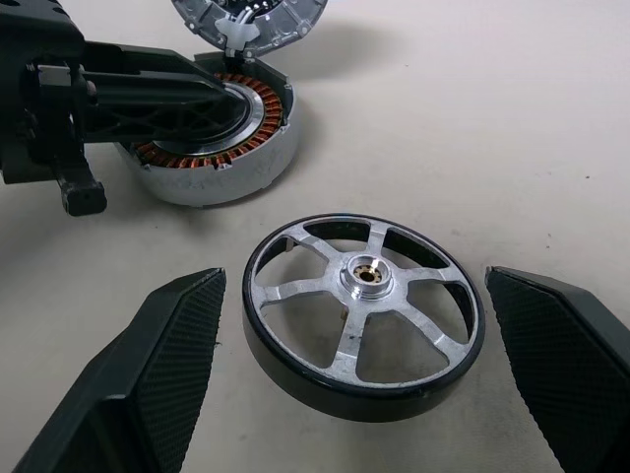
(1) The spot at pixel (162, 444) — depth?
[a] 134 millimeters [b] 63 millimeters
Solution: [b]
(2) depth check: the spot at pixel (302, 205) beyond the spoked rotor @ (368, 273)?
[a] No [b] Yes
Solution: [b]
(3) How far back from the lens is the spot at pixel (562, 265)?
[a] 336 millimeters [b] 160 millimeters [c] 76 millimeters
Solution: [b]
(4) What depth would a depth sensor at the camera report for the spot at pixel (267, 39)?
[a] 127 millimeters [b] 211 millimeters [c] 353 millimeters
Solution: [b]
